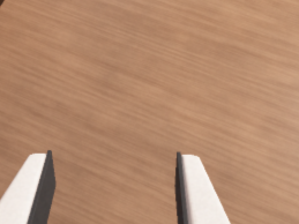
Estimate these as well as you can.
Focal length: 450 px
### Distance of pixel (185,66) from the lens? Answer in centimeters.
Estimated at 41.3 centimeters.

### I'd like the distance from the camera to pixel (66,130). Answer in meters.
The depth is 0.392 meters.

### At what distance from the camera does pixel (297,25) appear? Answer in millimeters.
That's 427 millimeters.

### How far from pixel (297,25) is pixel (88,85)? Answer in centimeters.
That's roughly 20.5 centimeters.

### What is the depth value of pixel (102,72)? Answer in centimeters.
It's roughly 41.3 centimeters from the lens.

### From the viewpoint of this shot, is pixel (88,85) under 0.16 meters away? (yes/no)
No

